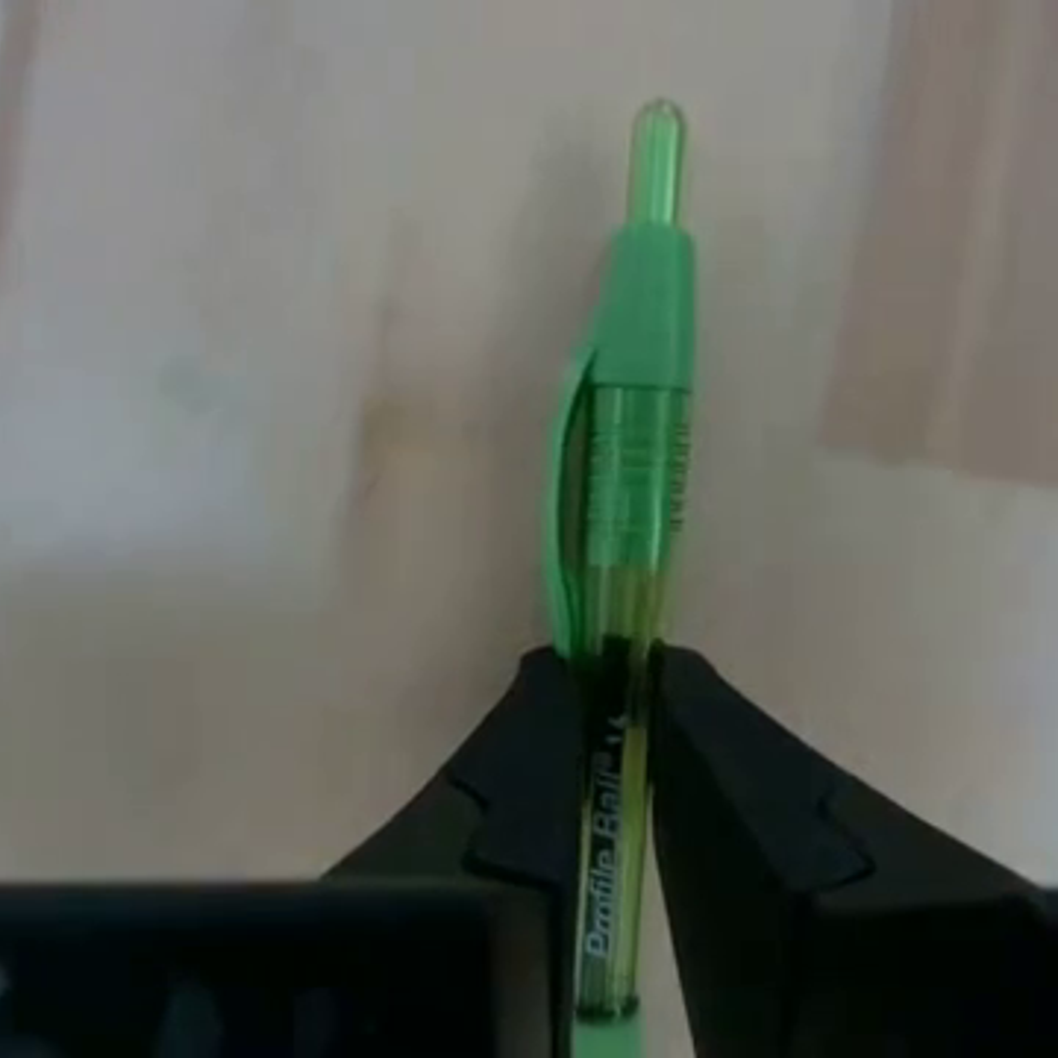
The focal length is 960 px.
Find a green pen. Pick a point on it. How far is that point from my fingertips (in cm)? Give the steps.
Where the fingertips would meet: pixel (623, 703), depth ~ 11.0 cm
Green pen: pixel (624, 439), depth ~ 9.3 cm
Forward = object depth - fingertip depth = 9.3 - 11.0 = -1.7 cm
Right of the fingertips ~ -0.1 cm
Down from the fingertips ~ -2.9 cm
Distance = sqrt(forward**2 + right**2 + down**2) = sqrt((-1.7)**2 + (-0.1)**2 + (-2.9)**2) = 3.4 cm
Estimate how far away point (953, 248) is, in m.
0.096
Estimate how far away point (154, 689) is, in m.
0.096
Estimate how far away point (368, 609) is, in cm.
9.6
